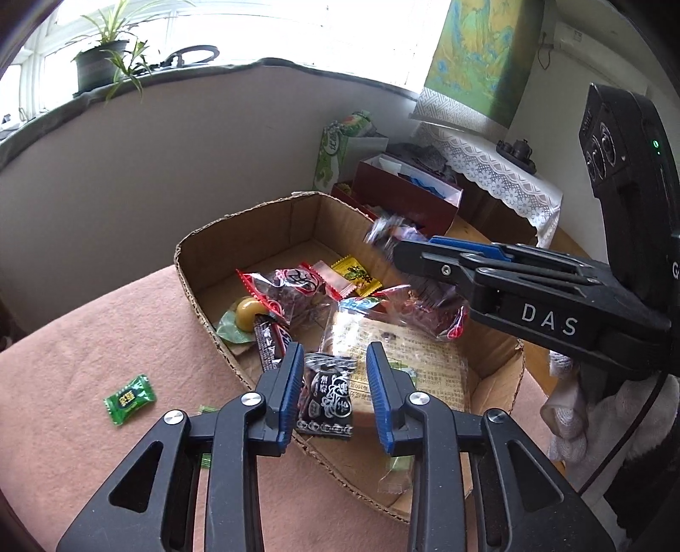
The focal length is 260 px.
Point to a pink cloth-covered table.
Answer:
(84, 340)

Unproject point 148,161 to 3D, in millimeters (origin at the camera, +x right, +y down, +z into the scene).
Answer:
(-434, -283, 446)

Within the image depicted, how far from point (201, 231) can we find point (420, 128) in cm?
113.5

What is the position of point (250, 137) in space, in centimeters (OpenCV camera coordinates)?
(-22.6, -38.9, 59.9)

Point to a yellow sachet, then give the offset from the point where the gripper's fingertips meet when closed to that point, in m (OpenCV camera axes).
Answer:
(355, 275), offset (0.021, -0.042, 0.130)

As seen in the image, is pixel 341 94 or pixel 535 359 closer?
pixel 535 359

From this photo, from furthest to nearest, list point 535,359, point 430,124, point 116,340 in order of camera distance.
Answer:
point 430,124
point 535,359
point 116,340

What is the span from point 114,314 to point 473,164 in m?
1.166

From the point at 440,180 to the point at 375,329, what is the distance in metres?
0.753

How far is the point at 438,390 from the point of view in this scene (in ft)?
0.530

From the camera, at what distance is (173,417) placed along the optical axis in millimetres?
63

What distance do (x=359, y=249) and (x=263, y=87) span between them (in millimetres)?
561

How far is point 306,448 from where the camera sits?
0.105 meters

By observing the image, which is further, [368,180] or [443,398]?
[368,180]

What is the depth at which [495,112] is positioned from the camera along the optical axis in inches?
48.57

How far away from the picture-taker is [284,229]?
26.5cm

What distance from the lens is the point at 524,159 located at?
891 millimetres

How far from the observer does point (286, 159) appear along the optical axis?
72.9 centimetres

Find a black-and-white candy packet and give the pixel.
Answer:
(327, 395)

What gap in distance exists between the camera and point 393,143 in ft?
3.187
